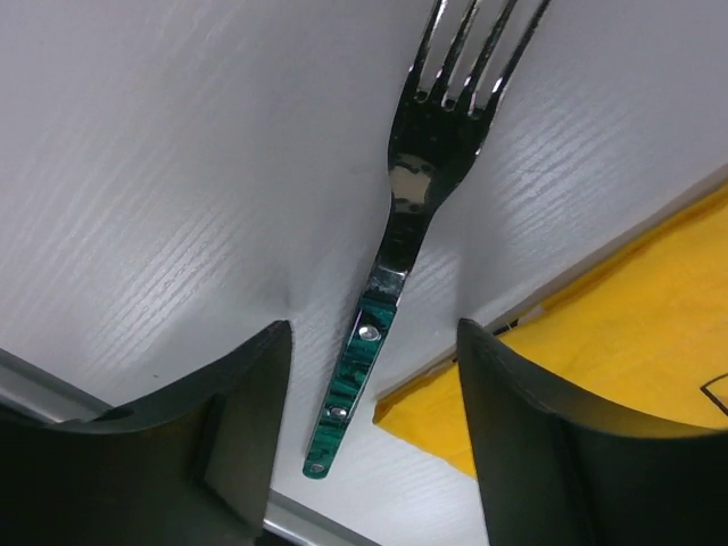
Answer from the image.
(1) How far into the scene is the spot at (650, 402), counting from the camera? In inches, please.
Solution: 6.5 in
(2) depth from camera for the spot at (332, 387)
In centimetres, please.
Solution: 17.0 cm
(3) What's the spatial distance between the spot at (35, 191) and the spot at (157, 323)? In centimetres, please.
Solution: 5.8 cm
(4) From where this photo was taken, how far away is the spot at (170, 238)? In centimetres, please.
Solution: 14.0 cm
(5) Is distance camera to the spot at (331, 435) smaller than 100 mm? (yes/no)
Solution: no
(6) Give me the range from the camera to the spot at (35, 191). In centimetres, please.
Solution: 13.5 cm
